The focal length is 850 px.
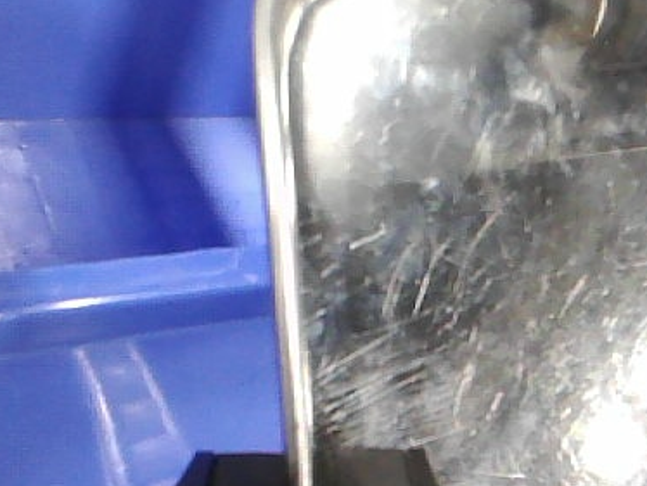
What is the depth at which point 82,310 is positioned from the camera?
0.718 ft

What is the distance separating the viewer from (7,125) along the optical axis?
1.574ft

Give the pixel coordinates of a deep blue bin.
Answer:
(18, 281)

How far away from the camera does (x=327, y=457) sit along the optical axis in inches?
4.26

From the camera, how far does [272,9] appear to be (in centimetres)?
14.2

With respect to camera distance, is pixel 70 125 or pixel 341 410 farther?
pixel 70 125

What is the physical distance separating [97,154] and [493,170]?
1.233 feet

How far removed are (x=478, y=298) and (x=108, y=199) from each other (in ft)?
1.138

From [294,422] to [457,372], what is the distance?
0.049m

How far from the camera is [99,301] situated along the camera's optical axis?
0.220m

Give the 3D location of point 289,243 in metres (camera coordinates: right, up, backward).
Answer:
(-0.005, 0.000, -0.127)

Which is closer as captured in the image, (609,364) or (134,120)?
(609,364)

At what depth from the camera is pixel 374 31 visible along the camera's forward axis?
0.146 m

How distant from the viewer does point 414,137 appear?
0.148 metres

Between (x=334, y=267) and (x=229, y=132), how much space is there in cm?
42.1

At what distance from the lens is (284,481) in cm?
10.5

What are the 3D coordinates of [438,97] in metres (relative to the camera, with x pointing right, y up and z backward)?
(0.020, 0.025, -0.150)

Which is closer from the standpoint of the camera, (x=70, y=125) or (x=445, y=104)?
(x=445, y=104)
